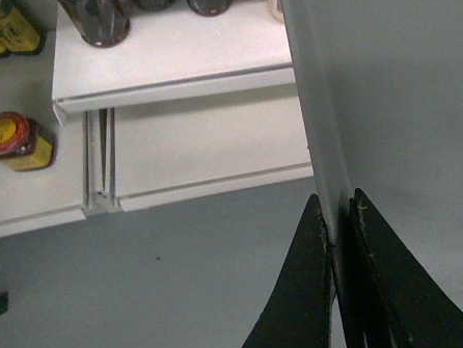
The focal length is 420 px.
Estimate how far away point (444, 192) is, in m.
0.105
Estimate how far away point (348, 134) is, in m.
0.113
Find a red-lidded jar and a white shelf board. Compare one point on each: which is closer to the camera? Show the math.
Red-lidded jar: at (15, 140), depth: about 66.6 cm
White shelf board: at (179, 53), depth: about 56.3 cm
Depths: 56.3 < 66.6
Closer: white shelf board
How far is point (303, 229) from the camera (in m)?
0.082
